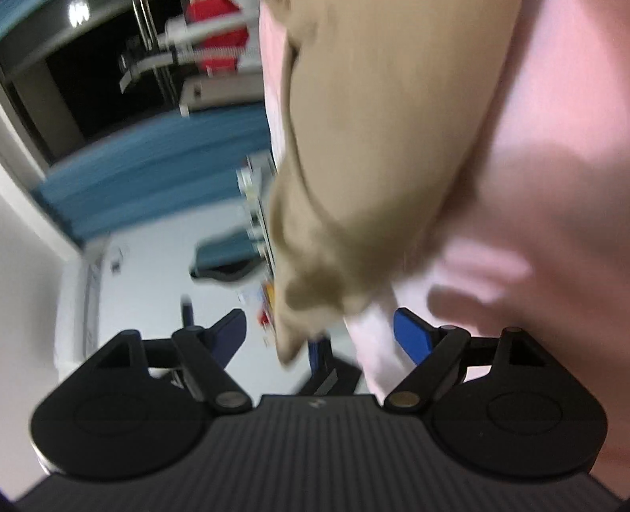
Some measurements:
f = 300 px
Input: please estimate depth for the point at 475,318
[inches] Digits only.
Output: 5.0
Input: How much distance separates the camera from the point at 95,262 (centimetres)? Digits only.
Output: 188.8
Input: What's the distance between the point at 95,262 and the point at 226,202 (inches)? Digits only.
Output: 48.0
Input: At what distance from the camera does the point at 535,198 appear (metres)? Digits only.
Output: 0.075
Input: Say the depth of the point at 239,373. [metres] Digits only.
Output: 1.499
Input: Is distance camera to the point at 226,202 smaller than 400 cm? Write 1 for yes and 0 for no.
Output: 1
